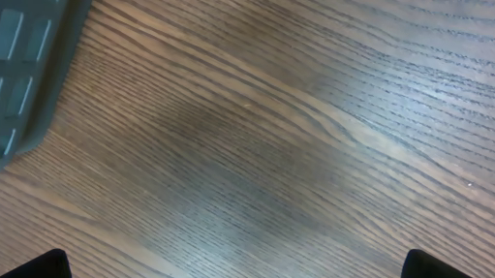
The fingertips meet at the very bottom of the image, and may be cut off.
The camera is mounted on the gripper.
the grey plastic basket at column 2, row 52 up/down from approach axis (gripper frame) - Up 1.9 inches
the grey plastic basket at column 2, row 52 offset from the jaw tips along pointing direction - 3.9 inches
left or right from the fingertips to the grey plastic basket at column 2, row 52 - Left
